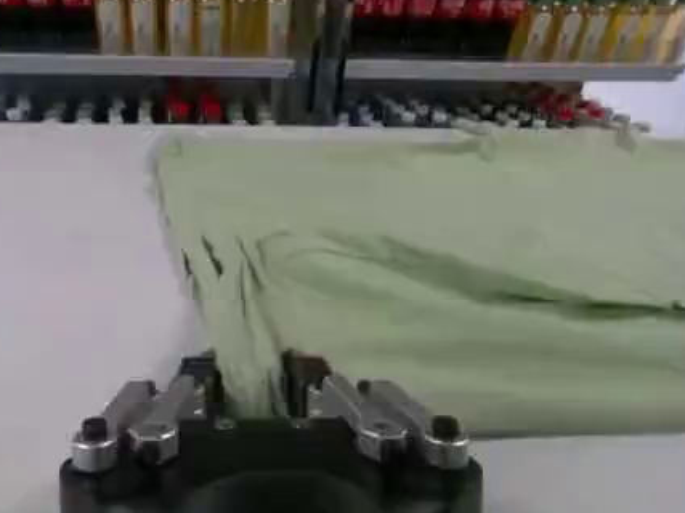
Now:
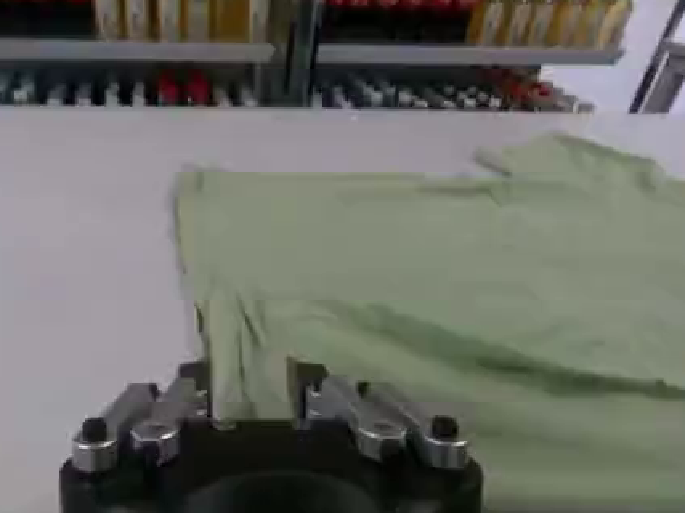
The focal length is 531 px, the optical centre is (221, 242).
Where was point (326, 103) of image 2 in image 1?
[352, 123]
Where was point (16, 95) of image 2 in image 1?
[10, 113]
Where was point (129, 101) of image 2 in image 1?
[134, 120]
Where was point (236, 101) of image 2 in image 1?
[252, 121]
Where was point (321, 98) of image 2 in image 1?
[348, 118]
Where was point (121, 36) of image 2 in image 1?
[125, 49]
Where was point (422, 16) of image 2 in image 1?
[460, 28]
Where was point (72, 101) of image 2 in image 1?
[72, 120]
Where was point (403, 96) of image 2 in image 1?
[437, 116]
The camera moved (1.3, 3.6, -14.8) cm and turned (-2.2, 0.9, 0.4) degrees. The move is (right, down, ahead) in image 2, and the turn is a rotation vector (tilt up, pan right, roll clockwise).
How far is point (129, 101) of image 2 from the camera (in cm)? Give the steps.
In image 1: (134, 120)
Lens distortion: small
Corrected for the turn = (134, 120) rotated by (2.2, -0.9, -0.4) degrees = (124, 99)
Parallax in x = 124 - 129 = -5 px, too small to triangulate
Estimated depth: about 139.9 cm
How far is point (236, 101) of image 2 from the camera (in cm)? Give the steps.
In image 1: (252, 121)
Lens distortion: small
Corrected for the turn = (252, 121) rotated by (2.2, -0.9, -0.4) degrees = (243, 99)
Parallax in x = 243 - 236 = 7 px, too small to triangulate
Estimated depth: about 144.8 cm
